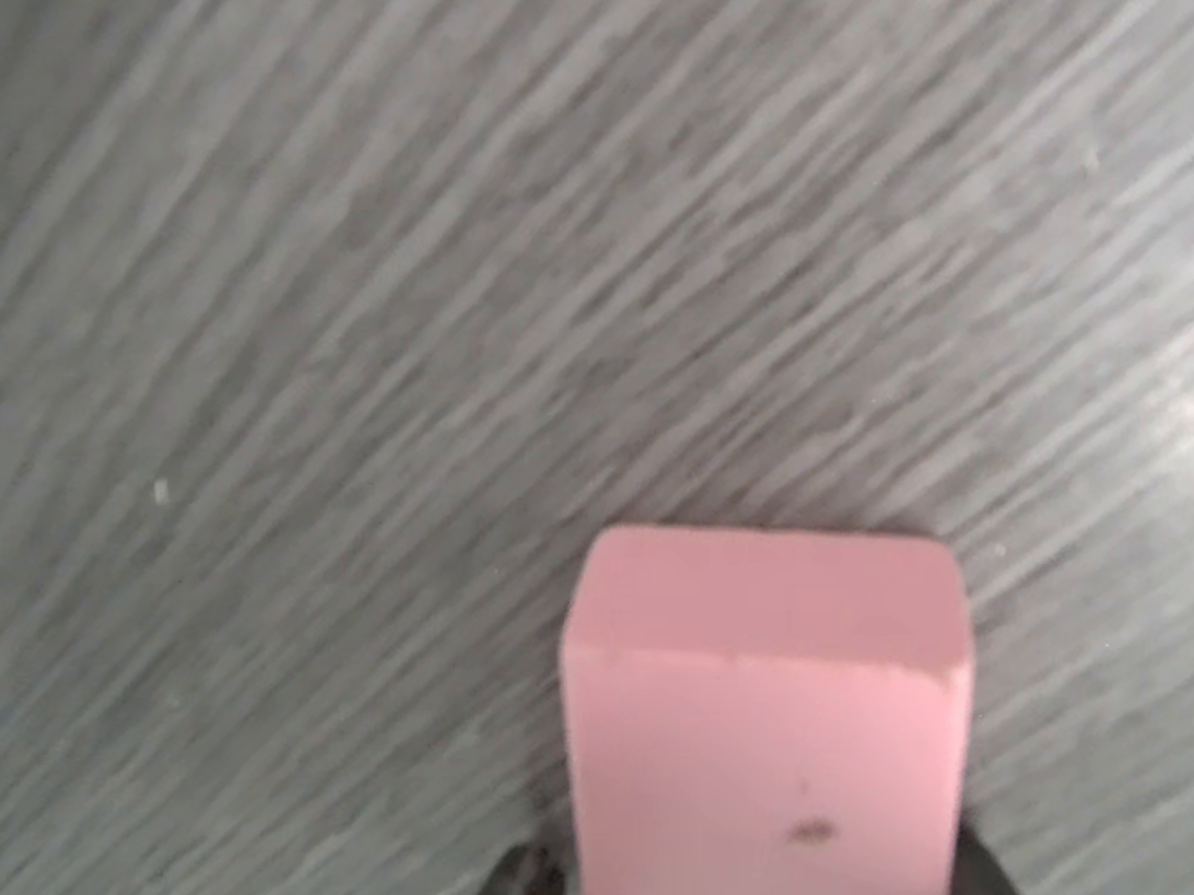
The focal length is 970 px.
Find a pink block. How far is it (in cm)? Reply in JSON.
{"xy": [764, 659], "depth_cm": 6.8}
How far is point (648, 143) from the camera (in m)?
0.067
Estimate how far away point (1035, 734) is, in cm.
8.5
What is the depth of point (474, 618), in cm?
8.5
